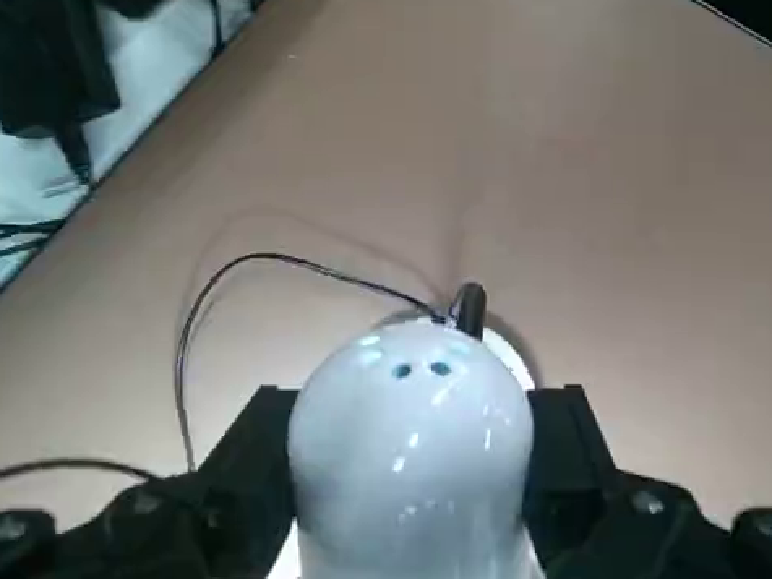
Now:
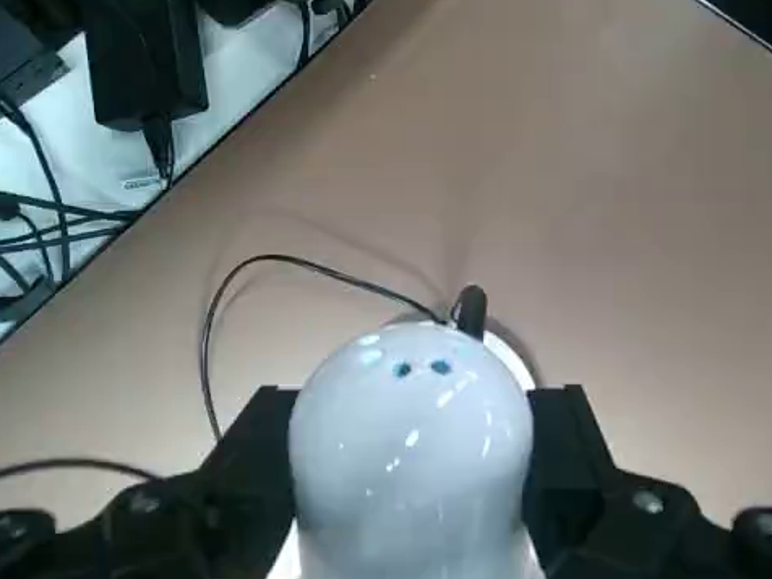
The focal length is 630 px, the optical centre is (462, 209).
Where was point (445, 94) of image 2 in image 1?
[368, 69]
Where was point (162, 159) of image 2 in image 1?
[78, 164]
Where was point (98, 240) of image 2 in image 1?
[19, 255]
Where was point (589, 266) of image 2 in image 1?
[528, 225]
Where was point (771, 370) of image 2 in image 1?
[710, 305]
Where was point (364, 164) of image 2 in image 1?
[292, 148]
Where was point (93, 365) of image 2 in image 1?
[32, 384]
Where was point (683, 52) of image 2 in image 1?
[601, 5]
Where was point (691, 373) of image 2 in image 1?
[636, 317]
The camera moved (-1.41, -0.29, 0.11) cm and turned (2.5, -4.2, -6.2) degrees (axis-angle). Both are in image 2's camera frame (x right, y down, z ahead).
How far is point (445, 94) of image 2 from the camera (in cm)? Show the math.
Match in image 1: (368, 69)
Lens distortion: small
Without the rotation = (368, 69) rotated by (-2.5, 4.2, 6.2) degrees = (429, 92)
Parallax in x = 429 - 445 = -16 px
Pixels from centre = 429 - 462 = -33 px
Depth = (focal length * move right - pixels from centre * move ahead) / parallax = (630 * (-1.41) - (-33) * 0.11) / (-16) = (-888.3 - (-3.63)) / (-16) = -884.67 / (-16) = 55.3 cm
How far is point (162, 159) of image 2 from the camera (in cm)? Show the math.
Match in image 1: (78, 164)
Lens distortion: small
Without the rotation = (78, 164) rotated by (-2.5, 4.2, 6.2) degrees = (145, 156)
Parallax in x = 145 - 162 = -17 px
Pixels from centre = 145 - 462 = -317 px
Depth = (focal length * move right - pixels from centre * move ahead) / parallax = (630 * (-1.41) - (-317) * 0.11) / (-17) = (-888.3 - (-34.87)) / (-17) = -853.43 / (-17) = 50.2 cm
